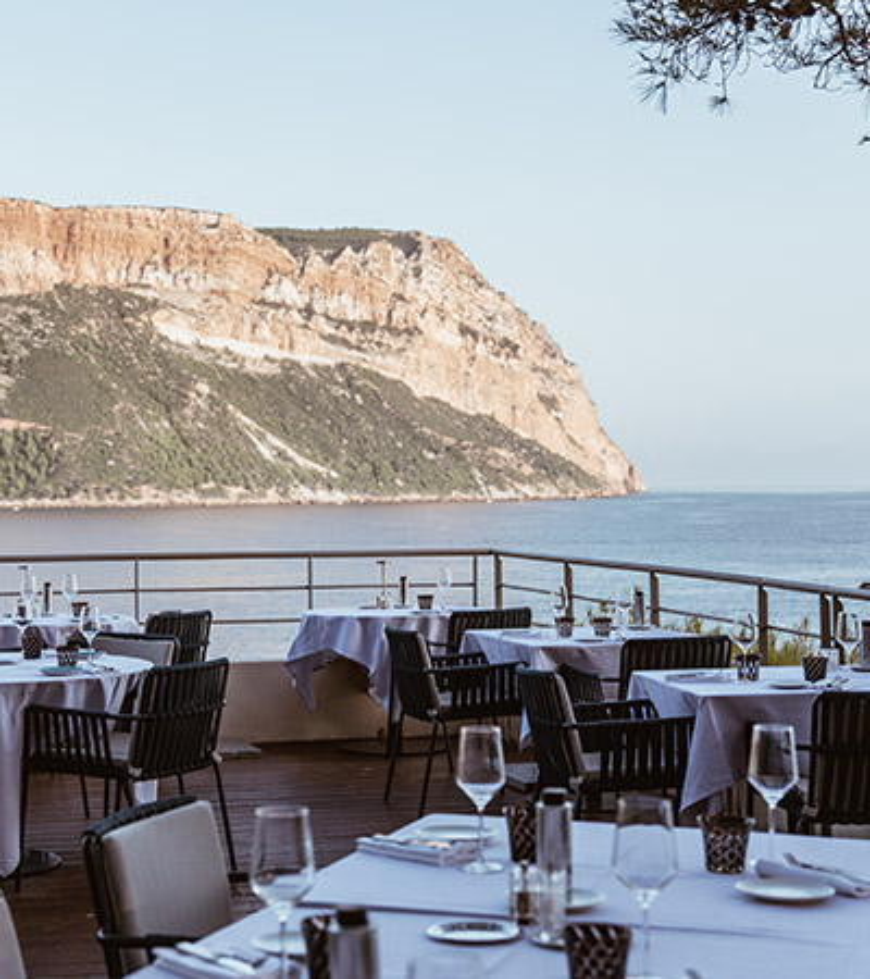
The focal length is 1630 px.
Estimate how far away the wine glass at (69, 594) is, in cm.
787.1
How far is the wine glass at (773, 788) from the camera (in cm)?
265.4
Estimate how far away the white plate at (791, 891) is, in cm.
254.7
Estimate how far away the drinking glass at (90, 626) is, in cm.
712.3
